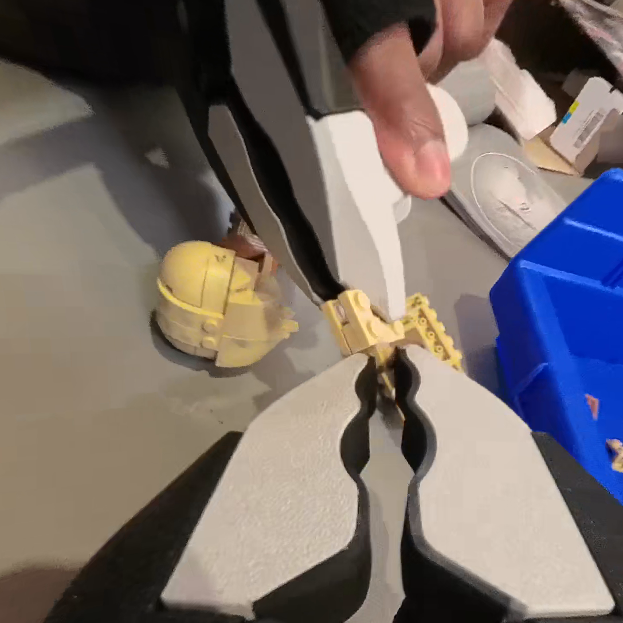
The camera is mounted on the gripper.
[request] Work out how far the little tan brick assembly located at column 360, row 324 is from the camera's viewpoint.
[reply] Depth: 13.2 cm.
[request] What's the distance to the point at column 185, row 490 from the camera position?
[reply] Approximately 8.1 cm.
[request] What depth would a depth sensor at the camera report for the tan domed brick model located at column 208, row 312?
[reply] Depth: 17.3 cm.
[request] Quick one: the point at column 590, row 317 or the point at column 507, row 231, which is farther out from the camera?
[reply] The point at column 507, row 231.
[request] Would you say the point at column 266, row 601 or the point at column 467, row 408 is farther from the camera?
[reply] That would be the point at column 467, row 408.
[request] How far does the point at column 226, row 320 lie from the point of view of this shot?
[reply] Roughly 17.3 cm.
